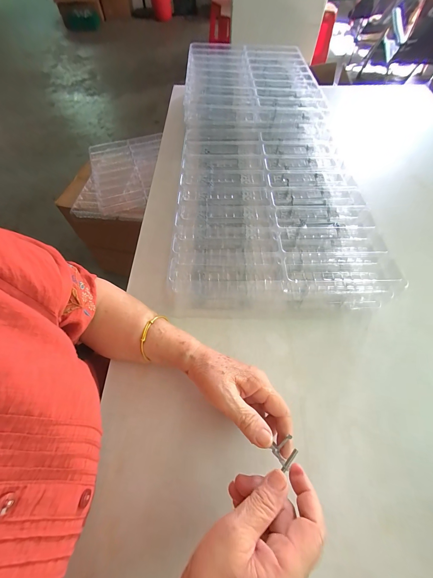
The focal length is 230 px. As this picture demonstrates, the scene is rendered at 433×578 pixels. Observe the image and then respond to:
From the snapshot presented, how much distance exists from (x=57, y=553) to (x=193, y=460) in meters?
0.160

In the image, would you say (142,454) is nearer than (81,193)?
Yes

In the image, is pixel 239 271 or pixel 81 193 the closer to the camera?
pixel 239 271

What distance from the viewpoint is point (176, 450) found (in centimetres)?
31.3

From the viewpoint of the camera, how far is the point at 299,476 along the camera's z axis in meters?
0.228

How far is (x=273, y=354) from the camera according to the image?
359 mm

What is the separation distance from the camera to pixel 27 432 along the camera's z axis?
17.3cm

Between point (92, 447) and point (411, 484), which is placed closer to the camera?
point (92, 447)

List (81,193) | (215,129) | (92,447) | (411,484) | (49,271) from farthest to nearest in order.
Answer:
(81,193) > (215,129) > (411,484) > (49,271) > (92,447)

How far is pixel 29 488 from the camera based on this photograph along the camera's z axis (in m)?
0.171

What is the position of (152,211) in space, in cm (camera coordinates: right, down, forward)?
(-14.5, -17.8, 53.5)

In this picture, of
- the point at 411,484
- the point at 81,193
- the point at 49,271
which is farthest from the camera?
the point at 81,193

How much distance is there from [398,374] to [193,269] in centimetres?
34.6

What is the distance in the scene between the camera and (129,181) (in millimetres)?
916

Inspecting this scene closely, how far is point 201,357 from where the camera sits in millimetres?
291

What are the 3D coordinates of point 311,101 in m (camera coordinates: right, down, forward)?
(0.220, -0.438, 0.546)

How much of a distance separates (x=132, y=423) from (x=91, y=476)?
11.7 cm

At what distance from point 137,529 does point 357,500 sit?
0.259 metres

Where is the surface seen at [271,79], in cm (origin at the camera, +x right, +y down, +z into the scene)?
(13.8, -52.3, 58.5)

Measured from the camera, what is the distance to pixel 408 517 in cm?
26.8

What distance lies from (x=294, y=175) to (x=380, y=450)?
1.553ft

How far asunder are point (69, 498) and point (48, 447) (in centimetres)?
4.7

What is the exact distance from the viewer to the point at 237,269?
0.379 meters
